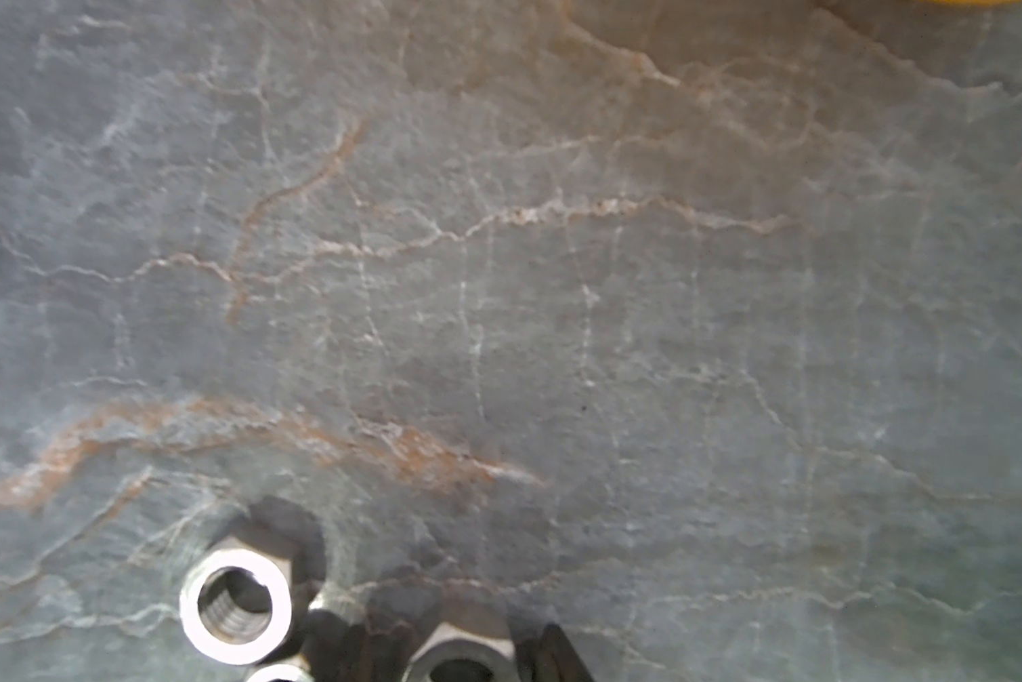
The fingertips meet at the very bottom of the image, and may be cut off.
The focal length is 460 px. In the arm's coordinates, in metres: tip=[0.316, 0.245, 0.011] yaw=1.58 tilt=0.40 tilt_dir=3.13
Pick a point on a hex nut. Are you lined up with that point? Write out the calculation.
Hex nut: pixel (245, 591)
Spot straight below the gripper: (451, 656)
Error right in the picture ≈ -0.043 m
Error up in the picture ≈ 0.013 m
Picture right, in the arm's axes = (cos(yaw), sin(yaw)) = (cos(1.58), sin(1.58)) = (-0.009, 1.000)
Picture up, in the arm's axes = (-sin(yaw), cos(yaw)) = (-1.000, -0.009)
Move = error right * picture right + error up * picture up = -0.043 * (-0.009, 1.000) + 0.013 * (-1.000, -0.009) = (-0.013, -0.043) m
New position = tip + move = (0.316, 0.245) + (-0.013, -0.043) = (0.303, 0.202) m
Length of the move = sqrt((-0.013)^2 + (-0.043)^2) = 0.045 m
Lined up (within 0.02 m)? 0.045 >= 0.02, so no
